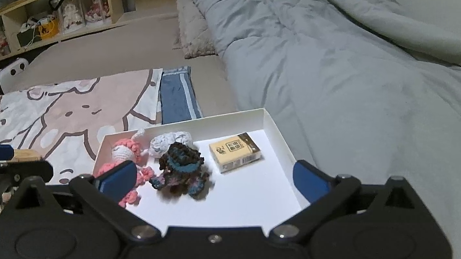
If I poke the small wooden box at pixel (28, 154) on its right side, will it slide toward the centre of the photo?
Answer:
No
Where, left or right, would the pink crochet doll be in a left-right mirrored copy of the picture?
Answer:
Right
